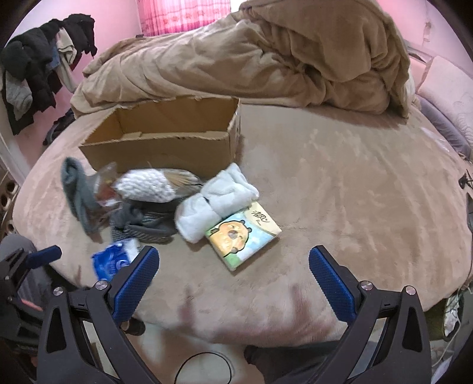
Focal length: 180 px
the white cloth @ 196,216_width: 4.1 cm.
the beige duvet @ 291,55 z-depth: 34.6 cm.
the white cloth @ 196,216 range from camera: 17.8 cm.
